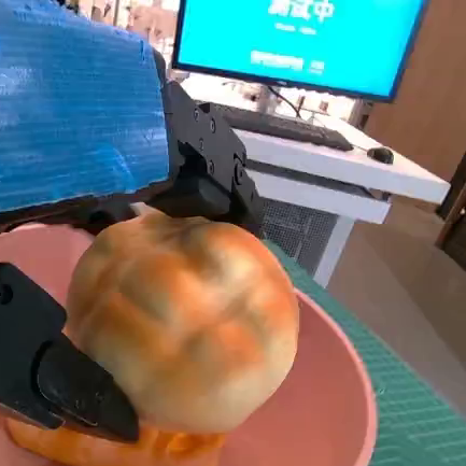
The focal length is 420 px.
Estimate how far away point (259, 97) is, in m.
1.20
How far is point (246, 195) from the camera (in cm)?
15.6
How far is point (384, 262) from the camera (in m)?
2.51
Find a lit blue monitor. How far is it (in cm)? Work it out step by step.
Location: (302, 37)
Opposite edges: (174, 51), (410, 51)
Size in pixels = 410 − 174 = 236 px
Physical size ≈ 58.3 cm
Distance from the camera = focal length × physical size ÷ size in pixels = 420 × 58.3 ÷ 236 = 103.8 cm
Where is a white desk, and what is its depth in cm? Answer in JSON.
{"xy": [313, 151], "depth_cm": 100.8}
